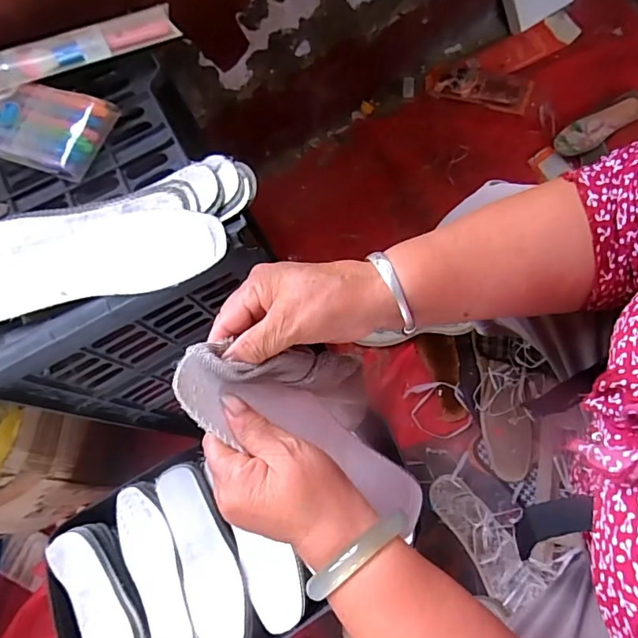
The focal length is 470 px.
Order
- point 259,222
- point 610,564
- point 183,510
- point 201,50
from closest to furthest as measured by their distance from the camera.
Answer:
1. point 610,564
2. point 183,510
3. point 201,50
4. point 259,222

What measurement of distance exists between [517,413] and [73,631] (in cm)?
70.5

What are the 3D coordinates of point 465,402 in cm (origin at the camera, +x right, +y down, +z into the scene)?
(25.8, 14.6, 78.4)

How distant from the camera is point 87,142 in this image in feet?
1.636

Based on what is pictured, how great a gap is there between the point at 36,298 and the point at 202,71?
21.16 inches

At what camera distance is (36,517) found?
0.779 m

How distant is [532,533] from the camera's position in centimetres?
33.4

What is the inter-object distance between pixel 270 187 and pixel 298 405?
72.4 cm

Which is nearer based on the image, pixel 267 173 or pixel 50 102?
pixel 50 102

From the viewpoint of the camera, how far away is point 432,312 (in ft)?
1.045

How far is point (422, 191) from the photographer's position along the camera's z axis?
0.947 metres

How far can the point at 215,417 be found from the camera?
30.2 centimetres

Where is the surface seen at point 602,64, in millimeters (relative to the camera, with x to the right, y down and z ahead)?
(624, -554, 970)

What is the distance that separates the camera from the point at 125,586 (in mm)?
645

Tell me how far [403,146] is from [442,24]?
0.895 feet

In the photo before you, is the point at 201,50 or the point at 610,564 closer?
the point at 610,564

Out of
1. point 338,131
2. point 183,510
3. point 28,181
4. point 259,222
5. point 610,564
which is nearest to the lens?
point 610,564

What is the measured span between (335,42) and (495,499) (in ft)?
2.888

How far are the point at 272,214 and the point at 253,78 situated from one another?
0.784ft

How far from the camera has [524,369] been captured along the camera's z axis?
773mm

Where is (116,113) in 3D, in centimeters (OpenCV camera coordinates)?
(-20.1, -20.9, 51.2)

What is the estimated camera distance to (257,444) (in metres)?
0.294
